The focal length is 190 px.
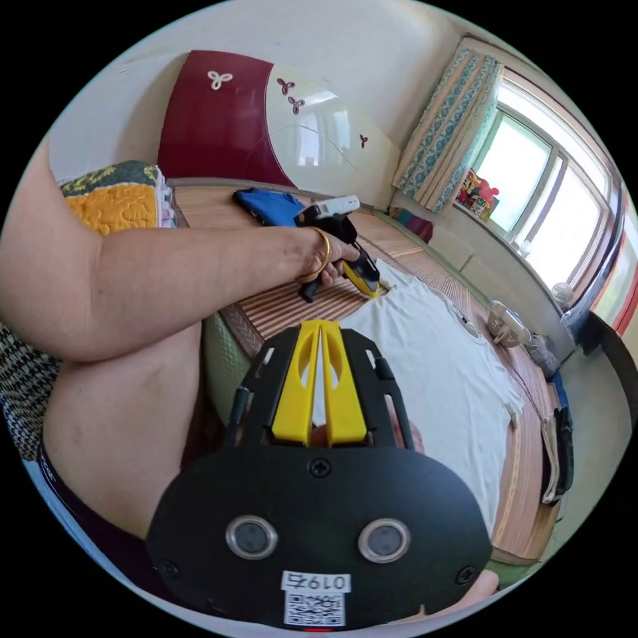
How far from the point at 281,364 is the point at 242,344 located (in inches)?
8.65

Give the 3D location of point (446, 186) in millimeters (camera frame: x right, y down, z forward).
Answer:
(1187, -1317, 1228)

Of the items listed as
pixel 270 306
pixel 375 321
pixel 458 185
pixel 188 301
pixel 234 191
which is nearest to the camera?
pixel 188 301

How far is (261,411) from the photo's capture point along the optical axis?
65 mm

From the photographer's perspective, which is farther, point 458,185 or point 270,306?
point 458,185

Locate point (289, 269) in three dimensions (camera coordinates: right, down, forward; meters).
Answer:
(-0.048, -0.086, 0.272)

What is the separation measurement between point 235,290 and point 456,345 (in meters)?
0.61

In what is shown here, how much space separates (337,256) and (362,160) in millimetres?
1377

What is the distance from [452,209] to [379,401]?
2.19 meters

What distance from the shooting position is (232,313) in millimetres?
303

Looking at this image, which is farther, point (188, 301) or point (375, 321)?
point (375, 321)

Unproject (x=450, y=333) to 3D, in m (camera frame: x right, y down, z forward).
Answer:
(0.427, 0.023, 0.529)

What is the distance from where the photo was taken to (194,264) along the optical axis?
0.512ft

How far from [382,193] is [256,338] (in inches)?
76.87

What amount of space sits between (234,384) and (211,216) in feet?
1.87

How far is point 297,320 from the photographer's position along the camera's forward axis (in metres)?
0.34

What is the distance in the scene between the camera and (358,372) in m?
0.08

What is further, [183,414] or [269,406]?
[183,414]

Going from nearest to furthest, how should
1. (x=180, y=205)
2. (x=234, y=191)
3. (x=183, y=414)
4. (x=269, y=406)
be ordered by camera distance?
(x=269, y=406) → (x=183, y=414) → (x=180, y=205) → (x=234, y=191)

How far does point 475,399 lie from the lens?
0.38 m

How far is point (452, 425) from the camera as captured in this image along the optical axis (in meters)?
0.31

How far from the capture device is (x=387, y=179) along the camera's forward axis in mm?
1421

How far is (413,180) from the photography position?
1397 millimetres
